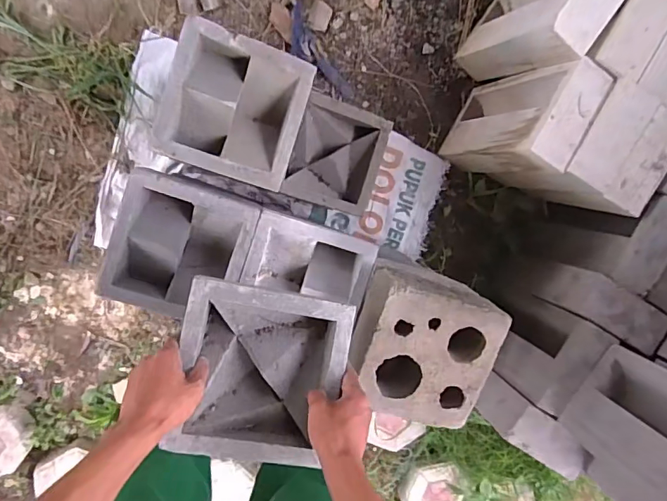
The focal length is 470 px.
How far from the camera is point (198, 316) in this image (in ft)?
1.788

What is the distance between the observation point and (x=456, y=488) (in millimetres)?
1290

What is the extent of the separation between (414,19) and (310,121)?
0.473 m

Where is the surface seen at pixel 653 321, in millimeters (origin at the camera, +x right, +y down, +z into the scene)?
(640, 142, 936)

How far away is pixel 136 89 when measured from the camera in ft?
3.540

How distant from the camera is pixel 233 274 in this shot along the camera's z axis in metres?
0.725

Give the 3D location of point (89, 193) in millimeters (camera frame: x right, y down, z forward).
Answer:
(-587, -138, 1122)

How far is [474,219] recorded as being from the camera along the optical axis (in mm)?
1226

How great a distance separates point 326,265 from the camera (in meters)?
0.776

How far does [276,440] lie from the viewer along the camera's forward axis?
0.578 metres

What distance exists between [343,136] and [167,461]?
655 millimetres

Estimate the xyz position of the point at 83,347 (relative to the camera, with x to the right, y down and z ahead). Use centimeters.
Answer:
(-62.8, 24.3, 117.3)

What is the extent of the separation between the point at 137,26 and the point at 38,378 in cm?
87.3

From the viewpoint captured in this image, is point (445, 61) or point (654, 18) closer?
point (654, 18)

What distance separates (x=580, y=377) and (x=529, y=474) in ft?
1.546

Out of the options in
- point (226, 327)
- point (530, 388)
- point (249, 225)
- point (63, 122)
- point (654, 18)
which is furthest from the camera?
point (63, 122)

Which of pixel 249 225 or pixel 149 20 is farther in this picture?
pixel 149 20

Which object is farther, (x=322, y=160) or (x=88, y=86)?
(x=88, y=86)

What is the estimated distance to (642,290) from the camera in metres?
0.943

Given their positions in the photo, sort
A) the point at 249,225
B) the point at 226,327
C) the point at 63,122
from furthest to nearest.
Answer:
the point at 63,122 > the point at 249,225 > the point at 226,327

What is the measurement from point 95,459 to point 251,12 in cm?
103.6

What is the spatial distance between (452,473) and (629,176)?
0.893m

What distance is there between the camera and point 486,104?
46.04 inches
